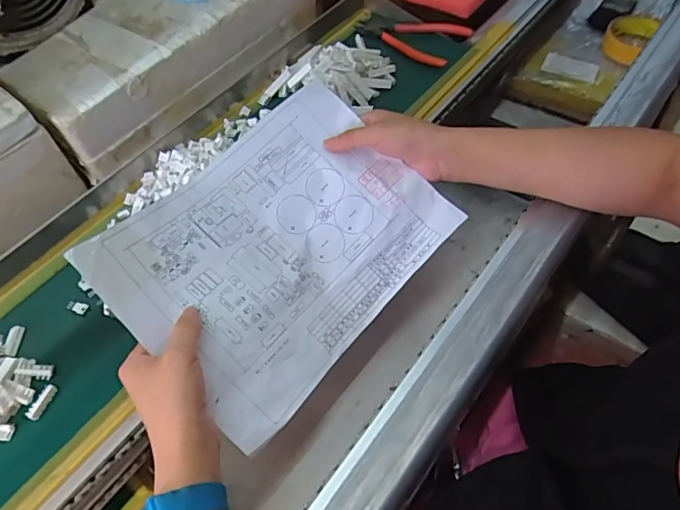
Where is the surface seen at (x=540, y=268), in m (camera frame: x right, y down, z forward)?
(0.178, 0.012, 0.439)

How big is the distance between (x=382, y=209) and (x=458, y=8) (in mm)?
324

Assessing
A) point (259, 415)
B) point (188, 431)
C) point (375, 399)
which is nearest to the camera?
point (188, 431)

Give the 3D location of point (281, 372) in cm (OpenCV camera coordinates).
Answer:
(-4.9, 9.8, 41.6)

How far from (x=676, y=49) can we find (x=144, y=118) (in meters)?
0.625

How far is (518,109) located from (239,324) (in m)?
0.512

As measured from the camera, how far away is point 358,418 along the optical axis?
0.495 meters

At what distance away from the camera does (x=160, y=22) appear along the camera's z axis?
60.9 cm

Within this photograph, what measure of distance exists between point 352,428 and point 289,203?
229 millimetres

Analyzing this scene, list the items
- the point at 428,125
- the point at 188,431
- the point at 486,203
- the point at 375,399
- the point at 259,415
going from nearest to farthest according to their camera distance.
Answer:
the point at 188,431
the point at 259,415
the point at 428,125
the point at 375,399
the point at 486,203

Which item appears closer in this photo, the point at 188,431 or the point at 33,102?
the point at 188,431

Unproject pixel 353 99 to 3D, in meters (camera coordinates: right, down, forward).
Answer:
(0.015, -0.174, 0.552)

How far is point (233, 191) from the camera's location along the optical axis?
46.2 centimetres

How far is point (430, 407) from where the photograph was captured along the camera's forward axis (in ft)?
1.256

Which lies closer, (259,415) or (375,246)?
(259,415)

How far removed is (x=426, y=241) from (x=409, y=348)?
0.124 m

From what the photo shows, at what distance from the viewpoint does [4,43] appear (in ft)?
1.870

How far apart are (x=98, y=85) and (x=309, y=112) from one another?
254 mm

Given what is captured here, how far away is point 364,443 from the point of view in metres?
0.378

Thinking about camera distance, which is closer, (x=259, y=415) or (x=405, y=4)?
(x=259, y=415)

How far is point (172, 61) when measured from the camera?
59.1cm

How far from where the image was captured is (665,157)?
419 mm

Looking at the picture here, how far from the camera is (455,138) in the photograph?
0.449m
